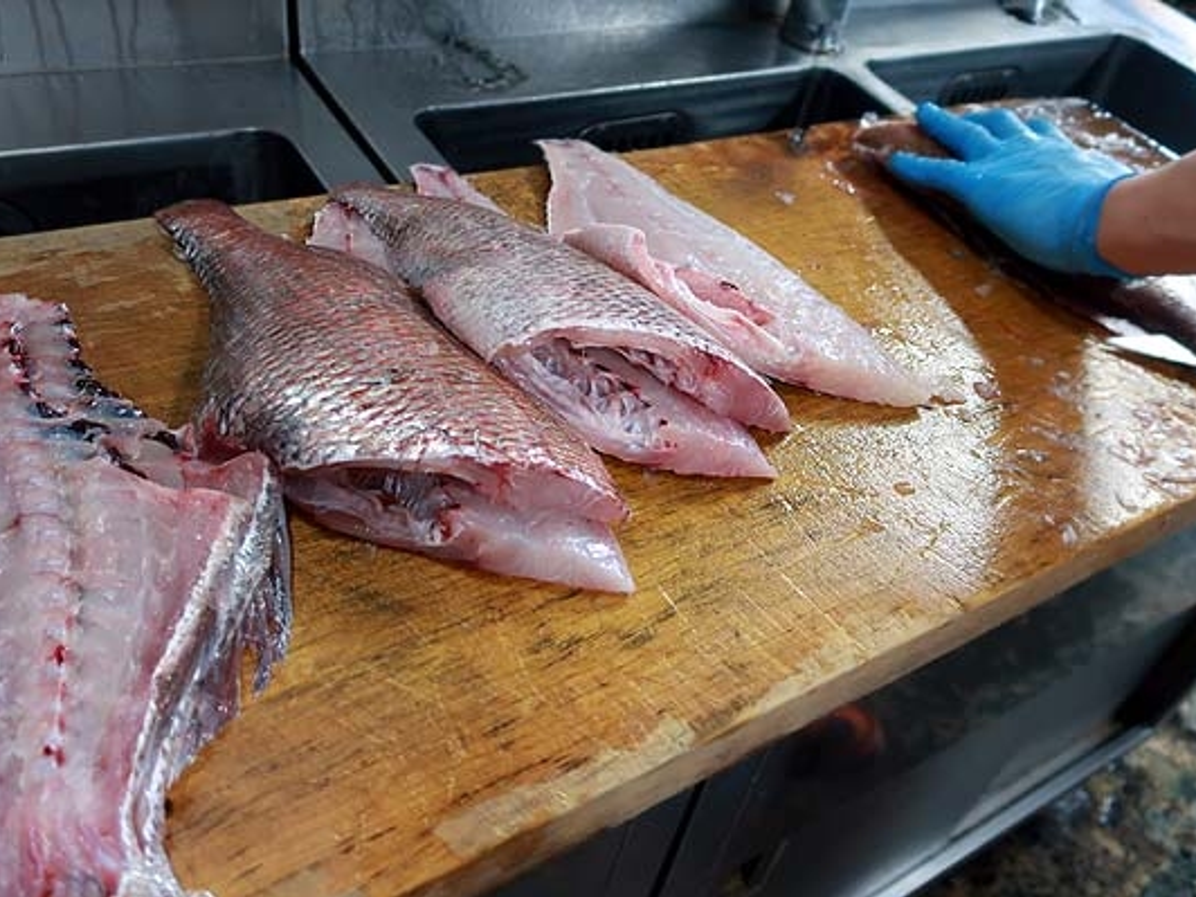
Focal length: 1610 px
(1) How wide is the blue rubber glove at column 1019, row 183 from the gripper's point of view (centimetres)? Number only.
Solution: 9.0
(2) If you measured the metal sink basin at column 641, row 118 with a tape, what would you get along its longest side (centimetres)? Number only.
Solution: 37.4
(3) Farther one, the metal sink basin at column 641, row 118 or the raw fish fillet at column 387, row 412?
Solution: metal sink basin
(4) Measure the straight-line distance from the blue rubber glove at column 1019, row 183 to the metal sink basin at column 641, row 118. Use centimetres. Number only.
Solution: 31.5
